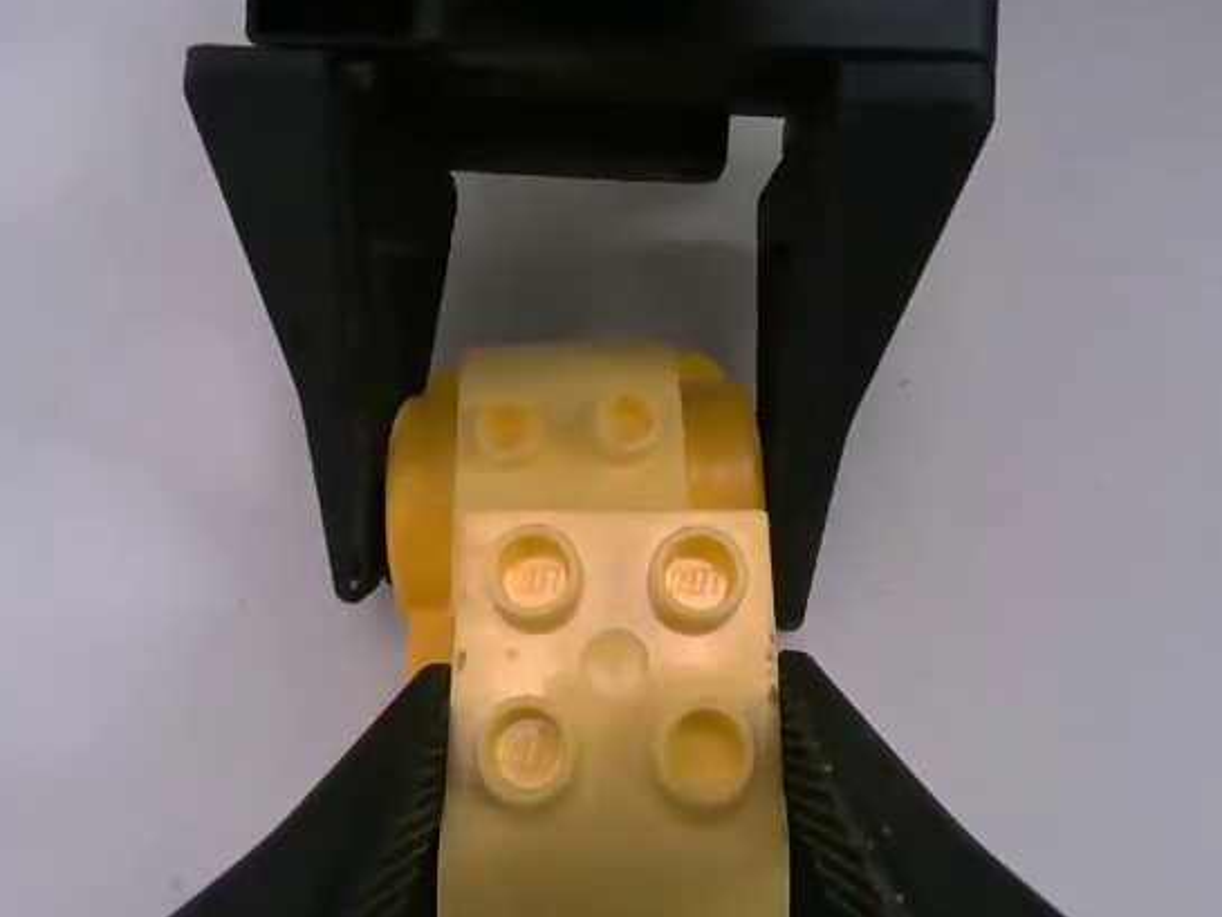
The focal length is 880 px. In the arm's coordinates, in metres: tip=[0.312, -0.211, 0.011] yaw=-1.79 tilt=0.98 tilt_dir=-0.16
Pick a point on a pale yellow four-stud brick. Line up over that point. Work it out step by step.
Pale yellow four-stud brick: pixel (617, 788)
Where the gripper would land: (615, 709)
Gap right in the image ≈ 0.001 m
Gap up in the image ≈ -0.009 m
Image right, in the arm's axes = (cos(yaw), sin(yaw)) = (cos(-1.79), sin(-1.79)) = (-0.217, -0.976)
Image up, in the arm's axes = (-sin(yaw), cos(yaw)) = (0.976, -0.217)
Move = gap right * image right + gap up * image up = 0.001 * (-0.217, -0.976) + (-0.009) * (0.976, -0.217) = (-0.009, 0.001) m
Target = tip + move = (0.312, -0.211) + (-0.009, 0.001) = (0.303, -0.210) m
Length of the move = sqrt((-0.009)^2 + 0.001^2) = 0.009 m
Lined up before moving (within 0.02 m)? 0.009 < 0.02, so yes
